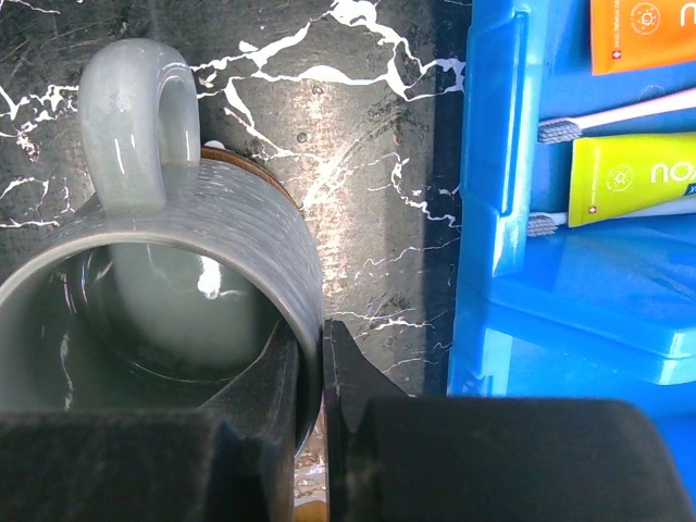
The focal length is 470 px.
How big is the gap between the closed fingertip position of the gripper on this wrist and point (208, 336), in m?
0.036

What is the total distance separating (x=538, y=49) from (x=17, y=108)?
209 mm

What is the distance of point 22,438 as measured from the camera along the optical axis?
0.102ft

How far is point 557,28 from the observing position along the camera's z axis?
0.229 metres

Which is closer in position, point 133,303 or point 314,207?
point 133,303

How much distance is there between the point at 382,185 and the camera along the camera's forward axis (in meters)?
0.239

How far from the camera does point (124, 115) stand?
10.3 centimetres

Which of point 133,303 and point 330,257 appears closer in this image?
point 133,303

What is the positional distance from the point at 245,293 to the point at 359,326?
0.115 m

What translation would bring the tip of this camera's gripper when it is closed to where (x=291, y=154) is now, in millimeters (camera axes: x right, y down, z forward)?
(-10, -69, 75)

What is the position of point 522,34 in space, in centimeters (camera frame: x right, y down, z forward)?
(6.2, -8.1, 17.3)

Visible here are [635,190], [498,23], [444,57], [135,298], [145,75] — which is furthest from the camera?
[635,190]

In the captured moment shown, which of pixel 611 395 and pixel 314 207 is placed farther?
pixel 611 395

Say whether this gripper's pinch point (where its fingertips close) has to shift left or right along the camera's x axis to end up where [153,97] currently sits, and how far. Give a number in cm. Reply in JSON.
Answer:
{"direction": "left", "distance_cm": 2.9}

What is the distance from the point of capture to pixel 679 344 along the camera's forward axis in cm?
16.3

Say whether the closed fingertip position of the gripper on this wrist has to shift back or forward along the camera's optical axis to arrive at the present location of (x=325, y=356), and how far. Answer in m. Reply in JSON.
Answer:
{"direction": "back", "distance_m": 0.042}

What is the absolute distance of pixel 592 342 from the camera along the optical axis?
0.182 metres

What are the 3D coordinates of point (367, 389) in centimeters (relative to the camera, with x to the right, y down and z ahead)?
(0.3, 2.3, 8.6)

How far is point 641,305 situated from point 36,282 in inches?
7.83

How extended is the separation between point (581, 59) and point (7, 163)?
27.0 centimetres

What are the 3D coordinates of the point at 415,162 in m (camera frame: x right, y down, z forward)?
(0.033, -0.049, 0.238)

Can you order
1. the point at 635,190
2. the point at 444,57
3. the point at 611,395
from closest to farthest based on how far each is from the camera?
the point at 444,57 < the point at 635,190 < the point at 611,395

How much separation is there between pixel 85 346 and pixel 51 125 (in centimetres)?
10.6

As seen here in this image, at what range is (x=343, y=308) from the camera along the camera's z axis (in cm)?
25.7

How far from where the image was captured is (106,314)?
154mm

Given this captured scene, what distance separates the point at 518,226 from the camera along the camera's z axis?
0.199 metres

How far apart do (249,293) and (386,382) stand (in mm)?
79
